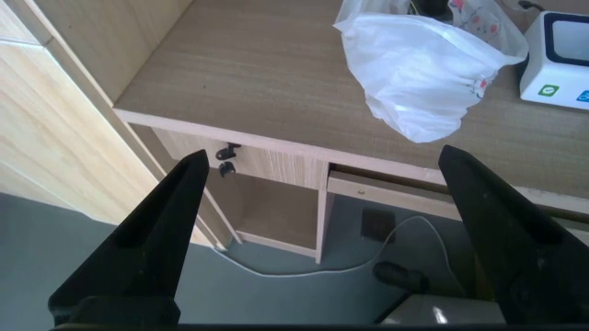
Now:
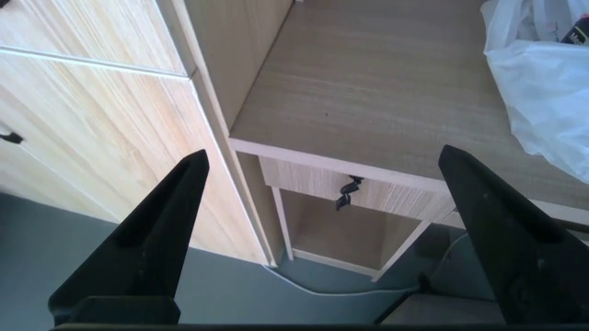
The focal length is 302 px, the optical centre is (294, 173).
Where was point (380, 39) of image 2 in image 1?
[273, 20]
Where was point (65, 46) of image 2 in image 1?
out of view
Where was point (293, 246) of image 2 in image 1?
[235, 228]
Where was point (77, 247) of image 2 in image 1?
[37, 234]
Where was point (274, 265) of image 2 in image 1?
[223, 248]
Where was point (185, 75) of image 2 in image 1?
[38, 43]
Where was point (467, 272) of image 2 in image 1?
[409, 254]
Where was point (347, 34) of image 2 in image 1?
[244, 17]
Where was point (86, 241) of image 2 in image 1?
[47, 228]
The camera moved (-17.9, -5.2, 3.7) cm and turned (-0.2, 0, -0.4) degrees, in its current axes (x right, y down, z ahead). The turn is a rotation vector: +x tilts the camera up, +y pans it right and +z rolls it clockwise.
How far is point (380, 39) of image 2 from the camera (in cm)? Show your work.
Match in image 1: (273, 20)
Lens distortion: small
Without the rotation = (273, 20) rotated by (0.2, 0, 0.4) degrees = (274, 19)
Shift in x = 274 − 380 = -106 px
Pixels from centre = 274 − 294 = -20 px
Depth = (focal length × move right − pixels from centre × move ahead) ÷ shift = (302 × (-17.9) − (-20) × 3.7) ÷ (-106) = (-5405.8 − (-74)) ÷ (-106) = -5331.8 ÷ (-106) = 50.3 cm
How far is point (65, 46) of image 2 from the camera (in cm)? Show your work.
Match in image 1: out of view, so can't triangulate
Depth by eye ≈ 30.6 cm
